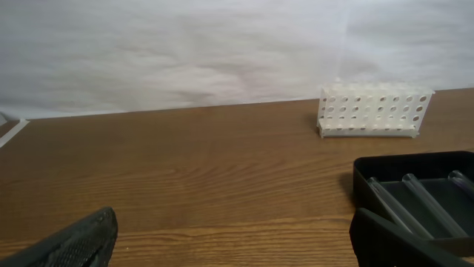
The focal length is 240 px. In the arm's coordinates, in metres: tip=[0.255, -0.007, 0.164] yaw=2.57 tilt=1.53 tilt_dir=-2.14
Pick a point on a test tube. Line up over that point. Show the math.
Test tube: at (415, 186)
Where the gripper would land: below the image
Gap right in the image ≈ 0.237 m
Gap up in the image ≈ 0.204 m
Image right, in the arm's axes = (cos(yaw), sin(yaw)) = (cos(2.57), sin(2.57)) = (-0.841, 0.541)
Image up, in the arm's axes = (-sin(yaw), cos(yaw)) = (-0.541, -0.841)
Move = gap right × image right + gap up × image up = 0.237 × (-0.841, 0.541) + 0.204 × (-0.541, -0.841) = (-0.310, -0.043) m
New position = tip + move = (0.255, -0.007) + (-0.310, -0.043) = (-0.055, -0.050) m
Length of the move = √((-0.310)² + (-0.043)²) = 0.313 m
Already lined up (within 0.02 m)? 0.313 ≥ 0.02, so no
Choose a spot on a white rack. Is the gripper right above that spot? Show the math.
White rack: at (366, 110)
Where the gripper would land: below the image
Gap right in the image ≈ 0.226 m
Gap up in the image ≈ 0.363 m
Image right, in the arm's axes = (cos(yaw), sin(yaw)) = (cos(2.57), sin(2.57)) = (-0.841, 0.541)
Image up, in the arm's axes = (-sin(yaw), cos(yaw)) = (-0.541, -0.841)
Move = gap right × image right + gap up × image up = 0.226 × (-0.841, 0.541) + 0.363 × (-0.541, -0.841) = (-0.386, -0.183) m
New position = tip + move = (0.255, -0.007) + (-0.386, -0.183) = (-0.131, -0.190) m
Length of the move = √((-0.386)² + (-0.183)²) = 0.427 m
Lined up (within 0.02 m)? 0.427 ≥ 0.02, so no
